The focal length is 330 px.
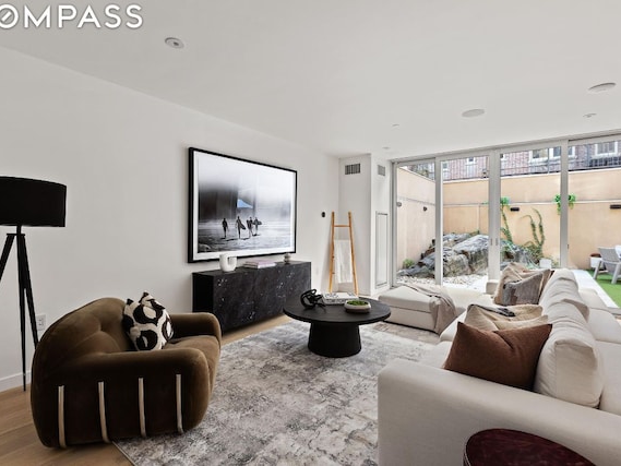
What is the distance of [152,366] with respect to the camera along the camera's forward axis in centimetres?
184

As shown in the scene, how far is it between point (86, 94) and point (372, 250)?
14.9 ft

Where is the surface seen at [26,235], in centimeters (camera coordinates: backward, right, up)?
(-256, -221, -2)

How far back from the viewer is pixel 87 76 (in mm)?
2841

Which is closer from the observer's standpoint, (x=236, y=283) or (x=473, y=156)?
(x=236, y=283)

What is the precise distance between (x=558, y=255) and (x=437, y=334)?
2.57 metres

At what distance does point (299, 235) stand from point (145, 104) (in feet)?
9.21

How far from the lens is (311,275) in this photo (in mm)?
5133

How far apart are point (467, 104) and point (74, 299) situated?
13.8 ft

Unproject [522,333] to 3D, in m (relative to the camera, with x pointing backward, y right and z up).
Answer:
(-1.47, 0.96, -0.45)

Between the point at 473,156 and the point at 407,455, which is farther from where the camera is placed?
the point at 473,156

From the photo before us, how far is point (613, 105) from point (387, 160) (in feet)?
10.9

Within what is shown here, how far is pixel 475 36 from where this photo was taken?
223cm

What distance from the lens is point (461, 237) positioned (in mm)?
5579

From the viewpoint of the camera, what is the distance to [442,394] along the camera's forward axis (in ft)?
4.38

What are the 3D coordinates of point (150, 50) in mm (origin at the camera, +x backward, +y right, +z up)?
(-2452, -1201, 1366)

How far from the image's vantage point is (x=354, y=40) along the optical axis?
7.52 feet

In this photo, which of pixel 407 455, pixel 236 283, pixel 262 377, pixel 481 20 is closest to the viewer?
pixel 407 455

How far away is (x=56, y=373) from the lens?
1.74 m

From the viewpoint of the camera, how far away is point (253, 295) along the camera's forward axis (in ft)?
12.8

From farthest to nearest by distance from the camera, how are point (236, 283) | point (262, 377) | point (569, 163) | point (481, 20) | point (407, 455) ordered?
point (569, 163) > point (236, 283) > point (262, 377) > point (481, 20) > point (407, 455)

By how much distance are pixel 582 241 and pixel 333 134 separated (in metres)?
3.87

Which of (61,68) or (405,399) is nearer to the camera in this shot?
(405,399)
